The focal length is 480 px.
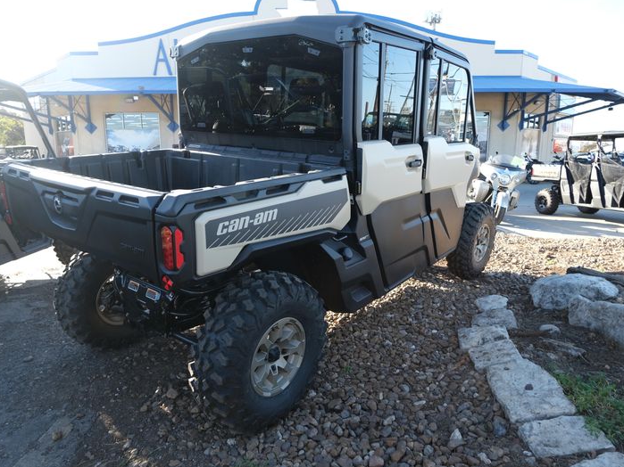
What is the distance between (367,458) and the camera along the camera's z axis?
2693 mm

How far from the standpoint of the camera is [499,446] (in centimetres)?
274

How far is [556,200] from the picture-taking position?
11.2 meters

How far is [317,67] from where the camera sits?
3398 millimetres

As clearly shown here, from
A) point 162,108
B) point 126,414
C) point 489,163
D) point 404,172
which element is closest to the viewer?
point 126,414

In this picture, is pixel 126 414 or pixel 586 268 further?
pixel 586 268

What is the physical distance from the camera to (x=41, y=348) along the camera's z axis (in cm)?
413

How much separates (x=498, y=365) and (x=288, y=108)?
239 cm

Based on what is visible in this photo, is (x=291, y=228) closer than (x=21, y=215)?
Yes

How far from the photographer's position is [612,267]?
6313mm

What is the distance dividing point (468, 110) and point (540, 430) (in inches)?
130

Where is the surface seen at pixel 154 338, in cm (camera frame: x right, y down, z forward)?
(-136, 91, 419)

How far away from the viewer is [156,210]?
239 cm

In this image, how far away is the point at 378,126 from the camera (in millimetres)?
3622

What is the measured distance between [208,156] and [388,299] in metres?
2.29

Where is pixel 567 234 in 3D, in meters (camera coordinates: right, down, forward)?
(4.65, 0.02, 8.89)

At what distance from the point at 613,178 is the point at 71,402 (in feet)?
34.4

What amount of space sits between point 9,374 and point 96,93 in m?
11.8

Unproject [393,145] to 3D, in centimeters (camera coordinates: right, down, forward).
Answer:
(64, -69, 381)

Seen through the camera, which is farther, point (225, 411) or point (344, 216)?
point (344, 216)

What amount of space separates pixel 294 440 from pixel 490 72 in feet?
56.6

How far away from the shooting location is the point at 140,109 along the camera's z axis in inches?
623

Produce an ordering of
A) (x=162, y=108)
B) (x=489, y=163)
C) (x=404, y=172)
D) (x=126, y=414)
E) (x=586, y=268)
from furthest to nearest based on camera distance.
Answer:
(x=162, y=108) → (x=489, y=163) → (x=586, y=268) → (x=404, y=172) → (x=126, y=414)
